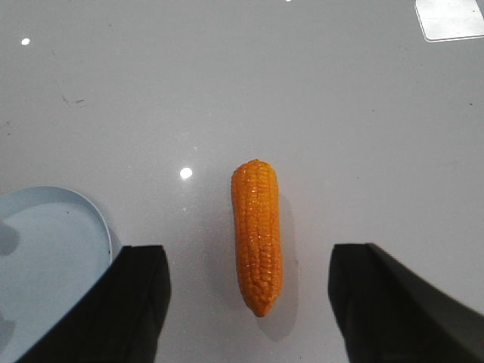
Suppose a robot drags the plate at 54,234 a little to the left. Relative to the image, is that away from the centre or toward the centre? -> away from the centre
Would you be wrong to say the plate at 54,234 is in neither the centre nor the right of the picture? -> no
